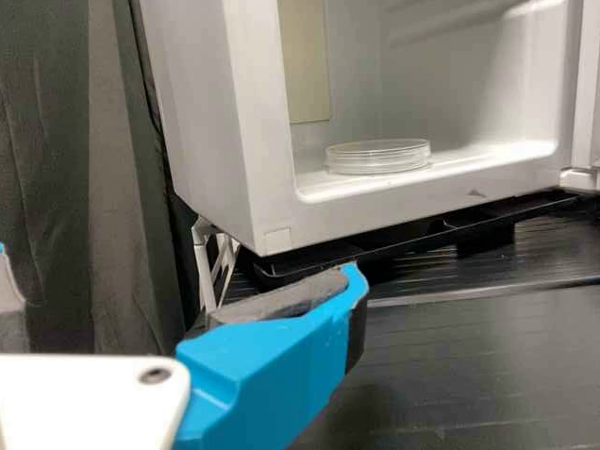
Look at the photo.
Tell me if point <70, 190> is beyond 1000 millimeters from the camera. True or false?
False

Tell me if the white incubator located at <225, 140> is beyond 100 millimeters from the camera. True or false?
True

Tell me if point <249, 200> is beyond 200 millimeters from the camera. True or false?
True

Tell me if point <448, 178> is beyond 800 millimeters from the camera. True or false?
False

